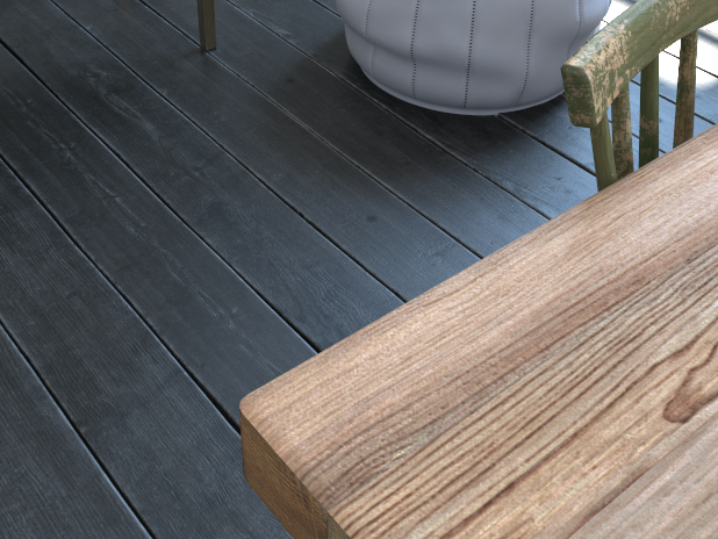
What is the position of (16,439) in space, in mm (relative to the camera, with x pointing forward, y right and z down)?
(1503, -470, 228)

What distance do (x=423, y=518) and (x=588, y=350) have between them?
16cm

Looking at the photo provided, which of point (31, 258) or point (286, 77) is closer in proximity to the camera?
point (31, 258)

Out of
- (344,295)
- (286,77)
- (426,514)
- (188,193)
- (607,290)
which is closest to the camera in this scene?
(426,514)

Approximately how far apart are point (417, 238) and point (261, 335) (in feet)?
1.13

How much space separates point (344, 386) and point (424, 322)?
0.23 feet

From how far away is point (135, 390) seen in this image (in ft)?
5.14

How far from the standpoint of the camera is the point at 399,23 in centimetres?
200

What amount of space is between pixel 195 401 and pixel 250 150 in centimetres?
63

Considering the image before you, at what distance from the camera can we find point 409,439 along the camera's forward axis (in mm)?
590

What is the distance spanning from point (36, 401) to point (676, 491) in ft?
3.84

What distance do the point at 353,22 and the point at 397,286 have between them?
2.13 feet

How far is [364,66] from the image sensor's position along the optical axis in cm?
217

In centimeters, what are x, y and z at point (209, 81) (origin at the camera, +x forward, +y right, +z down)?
(221, -33, -41)

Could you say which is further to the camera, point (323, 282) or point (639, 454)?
point (323, 282)

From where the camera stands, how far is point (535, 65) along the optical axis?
201 cm

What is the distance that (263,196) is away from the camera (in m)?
1.91

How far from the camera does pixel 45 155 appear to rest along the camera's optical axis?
2.00 m

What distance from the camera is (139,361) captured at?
161 cm

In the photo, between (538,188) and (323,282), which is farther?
(538,188)

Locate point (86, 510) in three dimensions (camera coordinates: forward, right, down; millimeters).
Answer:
(1420, -350, 305)

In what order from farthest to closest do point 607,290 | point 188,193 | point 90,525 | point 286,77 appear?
1. point 286,77
2. point 188,193
3. point 90,525
4. point 607,290

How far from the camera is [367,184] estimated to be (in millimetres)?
1947
